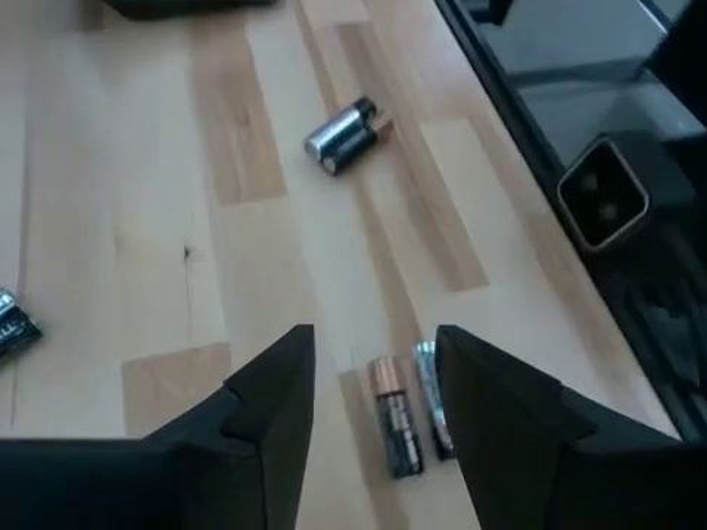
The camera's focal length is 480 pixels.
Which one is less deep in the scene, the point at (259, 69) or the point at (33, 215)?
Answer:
point at (33, 215)
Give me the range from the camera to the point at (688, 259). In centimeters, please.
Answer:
22.2
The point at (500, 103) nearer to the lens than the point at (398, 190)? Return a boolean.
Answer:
False
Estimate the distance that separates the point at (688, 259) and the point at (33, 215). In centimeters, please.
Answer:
31.1
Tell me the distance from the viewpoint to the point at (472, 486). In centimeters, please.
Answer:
8.3
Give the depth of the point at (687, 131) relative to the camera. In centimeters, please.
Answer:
31.3
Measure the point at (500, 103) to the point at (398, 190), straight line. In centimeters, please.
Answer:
10.1
